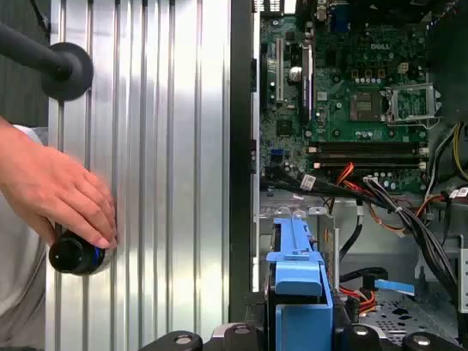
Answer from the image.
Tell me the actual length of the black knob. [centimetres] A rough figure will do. approximately 7 centimetres
